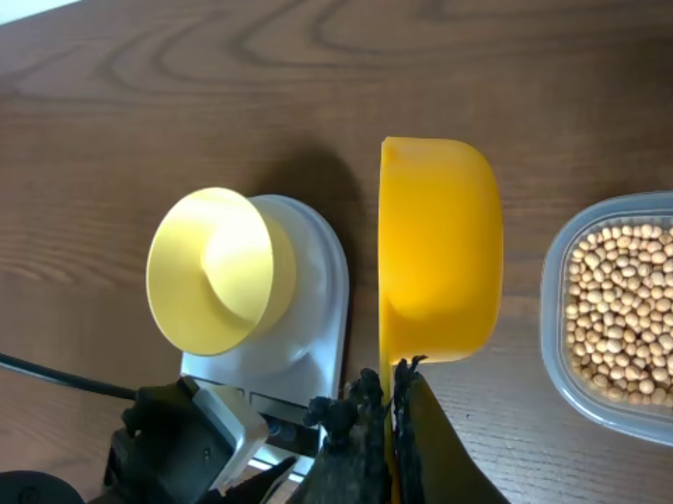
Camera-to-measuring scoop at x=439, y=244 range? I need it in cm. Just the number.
9.3
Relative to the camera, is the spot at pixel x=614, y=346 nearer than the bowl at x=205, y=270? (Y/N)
Y
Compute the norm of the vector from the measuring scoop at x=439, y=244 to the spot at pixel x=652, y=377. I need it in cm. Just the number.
19.8
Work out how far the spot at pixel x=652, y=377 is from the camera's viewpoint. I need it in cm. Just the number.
21.8
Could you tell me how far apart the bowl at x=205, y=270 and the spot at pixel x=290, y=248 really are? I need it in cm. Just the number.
8.4
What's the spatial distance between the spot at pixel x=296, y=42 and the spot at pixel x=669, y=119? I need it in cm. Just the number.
30.7
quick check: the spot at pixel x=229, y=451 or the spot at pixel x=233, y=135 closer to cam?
spot at pixel x=229, y=451
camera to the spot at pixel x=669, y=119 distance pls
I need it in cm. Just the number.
26.7
